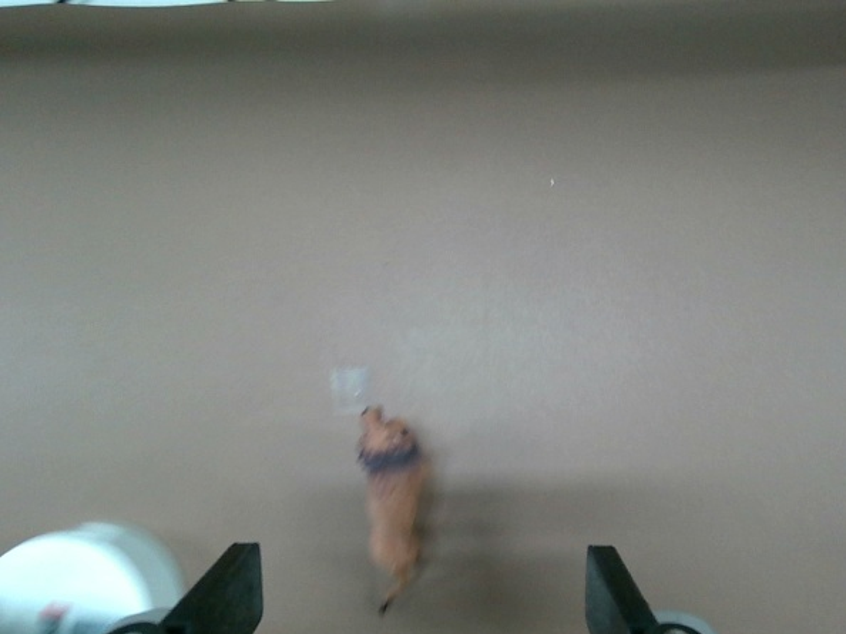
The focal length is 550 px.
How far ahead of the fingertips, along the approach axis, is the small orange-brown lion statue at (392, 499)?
14.3 cm

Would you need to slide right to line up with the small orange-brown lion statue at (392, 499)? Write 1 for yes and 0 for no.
0

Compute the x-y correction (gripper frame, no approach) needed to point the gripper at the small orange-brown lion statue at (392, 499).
2.8 cm to the left and 3.5 cm down

